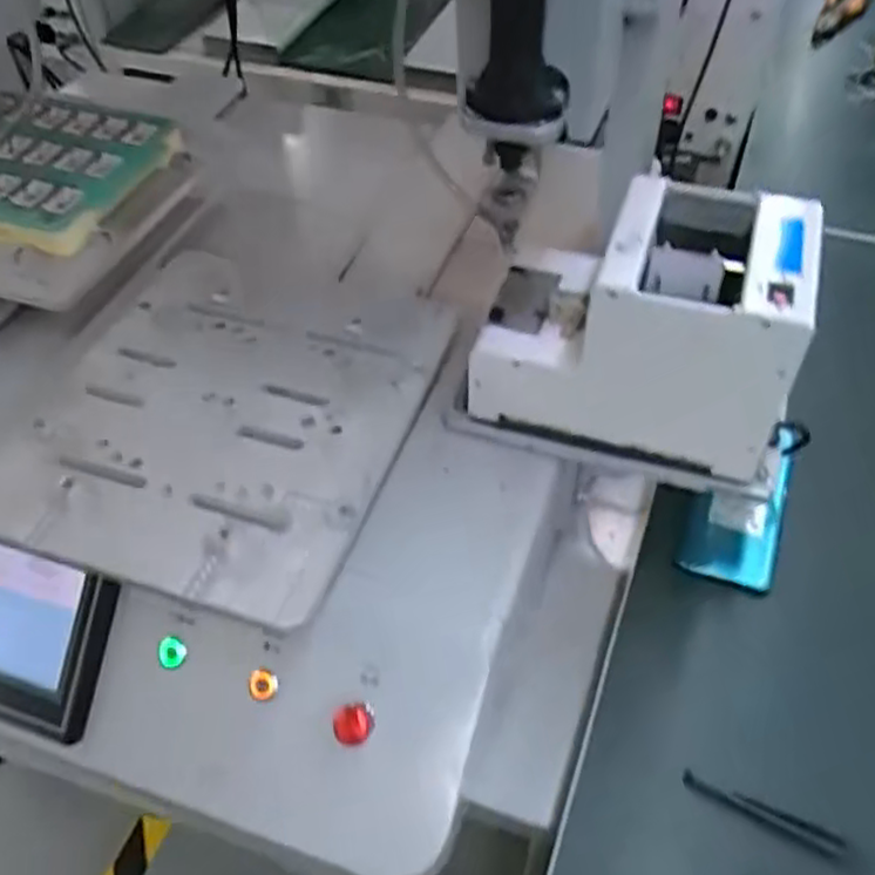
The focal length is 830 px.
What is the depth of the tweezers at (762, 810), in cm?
51.7
